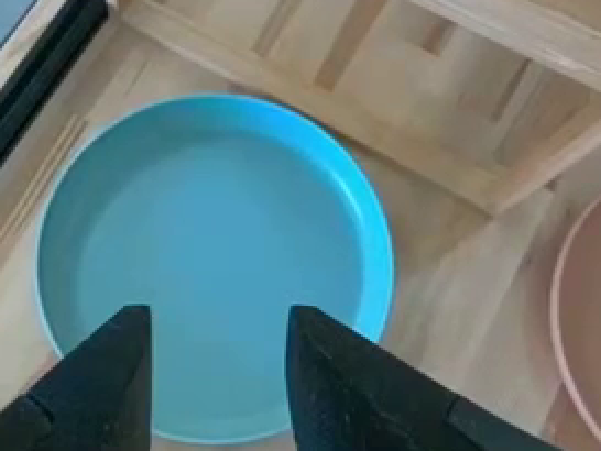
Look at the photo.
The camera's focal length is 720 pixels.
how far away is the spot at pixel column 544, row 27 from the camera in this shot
~0.266 m.
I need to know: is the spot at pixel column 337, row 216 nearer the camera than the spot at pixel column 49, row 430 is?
No.
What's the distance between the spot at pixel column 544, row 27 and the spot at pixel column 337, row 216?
~0.166 m.
